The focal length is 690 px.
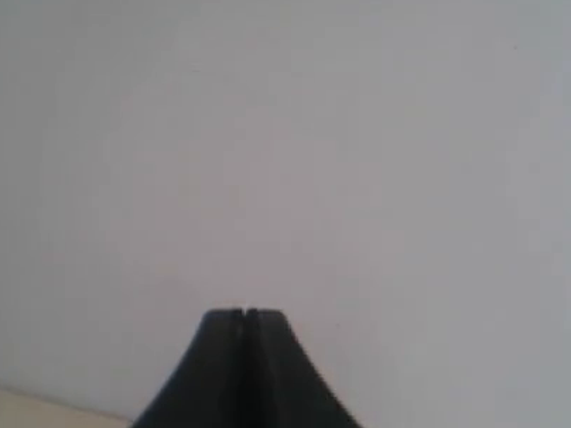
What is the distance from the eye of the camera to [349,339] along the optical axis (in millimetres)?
747

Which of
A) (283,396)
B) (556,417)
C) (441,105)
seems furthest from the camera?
(556,417)

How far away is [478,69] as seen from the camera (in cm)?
69.1

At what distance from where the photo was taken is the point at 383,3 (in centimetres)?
64.6

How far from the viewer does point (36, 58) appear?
0.57 metres

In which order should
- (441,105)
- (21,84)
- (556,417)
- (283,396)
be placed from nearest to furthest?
(283,396) < (21,84) < (441,105) < (556,417)

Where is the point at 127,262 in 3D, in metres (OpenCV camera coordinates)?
(-0.148, 0.045, 0.647)

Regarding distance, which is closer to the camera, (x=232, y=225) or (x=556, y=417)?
(x=232, y=225)

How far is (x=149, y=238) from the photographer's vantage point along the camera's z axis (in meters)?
0.65

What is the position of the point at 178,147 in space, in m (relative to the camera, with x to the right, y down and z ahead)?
(-0.097, -0.061, 0.627)

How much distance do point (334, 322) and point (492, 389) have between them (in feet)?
0.72

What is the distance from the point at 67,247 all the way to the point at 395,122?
1.096 ft

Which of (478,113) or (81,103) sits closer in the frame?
(81,103)

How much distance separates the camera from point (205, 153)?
63.7 cm

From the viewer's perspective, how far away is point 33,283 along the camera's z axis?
628mm

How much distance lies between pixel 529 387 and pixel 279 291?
33.6 cm

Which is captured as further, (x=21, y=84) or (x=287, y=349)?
(x=21, y=84)

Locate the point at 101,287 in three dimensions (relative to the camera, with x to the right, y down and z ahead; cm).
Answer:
(-17.3, 6.9, 64.7)

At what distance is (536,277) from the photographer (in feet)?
2.59

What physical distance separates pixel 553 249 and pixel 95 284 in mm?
487

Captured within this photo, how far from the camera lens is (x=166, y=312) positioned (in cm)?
67.3

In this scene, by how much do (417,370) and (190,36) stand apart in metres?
0.44

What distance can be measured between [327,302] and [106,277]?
0.742ft
